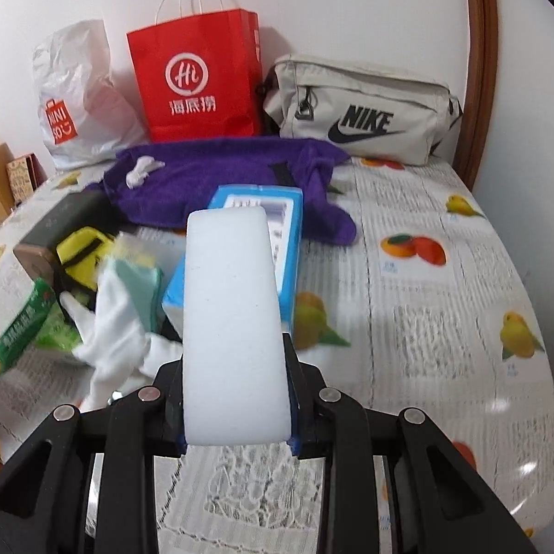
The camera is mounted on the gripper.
Accounting for perspective, the smaller of the white foam block at (234, 376) and the grey Nike bag at (378, 111) is the white foam block.
In this photo, the way the white foam block at (234, 376) must go, left or right, to reach the grey Nike bag at (378, 111) is right.
toward the white foam block at (234, 376), the camera-relative depth direction for the grey Nike bag at (378, 111): closer
Vertical direction of the white foam block at (234, 376) from the grey Nike bag at (378, 111) in the frame: down
